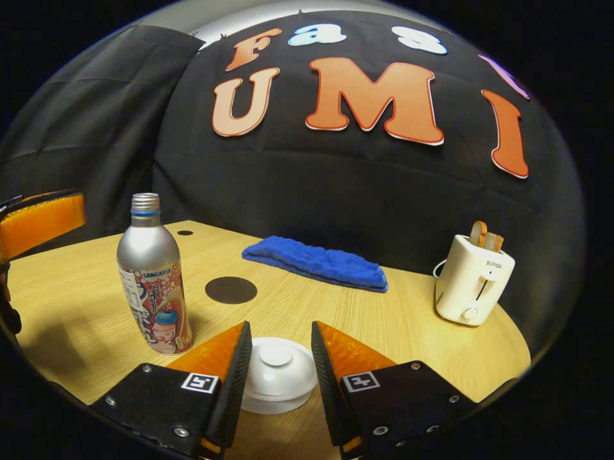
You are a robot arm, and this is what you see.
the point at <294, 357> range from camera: 13 cm.
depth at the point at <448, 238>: 46 cm.
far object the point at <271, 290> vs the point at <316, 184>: The point at <316, 184>.
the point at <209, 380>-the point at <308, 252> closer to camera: The point at <209, 380>.
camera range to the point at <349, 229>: 57 cm.
